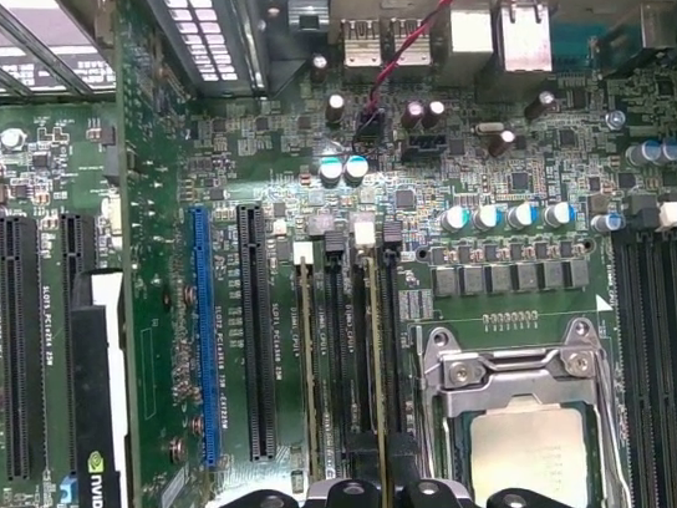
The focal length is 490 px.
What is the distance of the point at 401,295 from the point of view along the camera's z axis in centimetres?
18.6

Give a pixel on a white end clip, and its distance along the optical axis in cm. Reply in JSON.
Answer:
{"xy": [365, 228], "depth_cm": 16.8}

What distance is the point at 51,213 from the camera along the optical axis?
18.1cm

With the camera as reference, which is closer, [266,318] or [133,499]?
[133,499]

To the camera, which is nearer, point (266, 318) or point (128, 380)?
point (128, 380)

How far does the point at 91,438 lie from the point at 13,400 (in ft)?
0.272

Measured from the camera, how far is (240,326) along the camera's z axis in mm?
181

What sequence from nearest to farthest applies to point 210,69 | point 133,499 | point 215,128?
point 133,499 < point 210,69 < point 215,128

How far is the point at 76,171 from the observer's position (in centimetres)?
18.2

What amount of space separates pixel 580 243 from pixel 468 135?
61 millimetres

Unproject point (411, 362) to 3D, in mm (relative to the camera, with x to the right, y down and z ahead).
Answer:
(27, 41, 183)

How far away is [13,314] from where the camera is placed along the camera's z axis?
174 mm

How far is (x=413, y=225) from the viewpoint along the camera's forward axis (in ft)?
0.615

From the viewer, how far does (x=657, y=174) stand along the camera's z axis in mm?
195

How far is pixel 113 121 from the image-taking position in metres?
0.185

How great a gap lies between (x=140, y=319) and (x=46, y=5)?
0.140 meters

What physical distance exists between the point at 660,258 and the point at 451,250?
83 mm

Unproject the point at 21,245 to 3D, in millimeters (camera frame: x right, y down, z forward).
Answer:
(-110, -3, 172)
